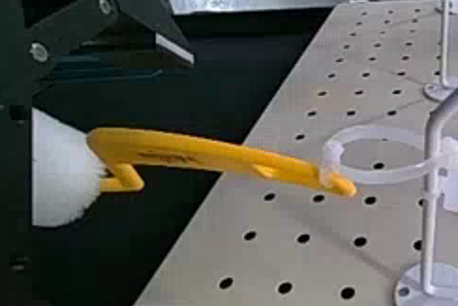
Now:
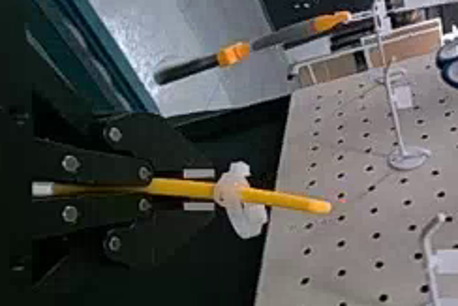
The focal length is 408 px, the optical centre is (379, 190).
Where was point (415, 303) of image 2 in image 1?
[403, 262]
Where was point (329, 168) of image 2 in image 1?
[348, 82]
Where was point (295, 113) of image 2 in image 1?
[333, 22]
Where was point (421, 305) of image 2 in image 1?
[409, 265]
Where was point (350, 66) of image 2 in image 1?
hidden
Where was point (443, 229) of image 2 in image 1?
out of view
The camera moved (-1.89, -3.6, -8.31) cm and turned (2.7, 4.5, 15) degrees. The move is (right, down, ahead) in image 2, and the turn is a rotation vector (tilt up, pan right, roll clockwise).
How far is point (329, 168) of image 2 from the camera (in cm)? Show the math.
Same point in image 1: (348, 82)
Lens distortion: small
Without the rotation = (348, 82) rotated by (-2.7, -4.5, -15) degrees = (292, 117)
Parallax in y = 117 − 168 = -51 px
Pixels from centre = 117 − 190 = -73 px
Depth = (focal length × move down − pixels from centre × move ahead) ÷ parallax = (408 × (-3.6) − (-73) × (-8.31)) ÷ (-51) = (-1468.8 − 606.63) ÷ (-51) = -2075.43 ÷ (-51) = 40.7 cm
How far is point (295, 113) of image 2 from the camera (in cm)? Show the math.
Same point in image 1: (333, 22)
Lens distortion: small
Without the rotation = (333, 22) rotated by (-2.7, -4.5, -15) degrees = (262, 63)
Parallax in y = 63 − 113 = -50 px
Pixels from centre = 63 − 190 = -127 px
Depth = (focal length × move down − pixels from centre × move ahead) ÷ parallax = (408 × (-3.6) − (-127) × (-8.31)) ÷ (-50) = (-1468.8 − 1055.37) ÷ (-50) = -2524.17 ÷ (-50) = 50.5 cm
